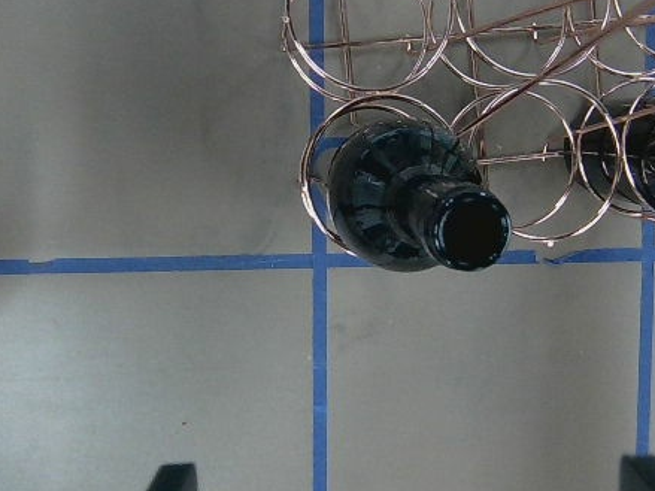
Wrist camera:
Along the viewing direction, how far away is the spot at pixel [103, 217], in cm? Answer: around 46.1 cm
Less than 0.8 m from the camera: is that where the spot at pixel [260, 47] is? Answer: yes
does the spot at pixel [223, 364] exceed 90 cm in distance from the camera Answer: no
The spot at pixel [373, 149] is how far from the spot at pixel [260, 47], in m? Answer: around 0.191 m
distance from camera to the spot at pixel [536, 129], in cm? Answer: around 47.4 cm
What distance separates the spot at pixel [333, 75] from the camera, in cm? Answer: around 46.2 cm
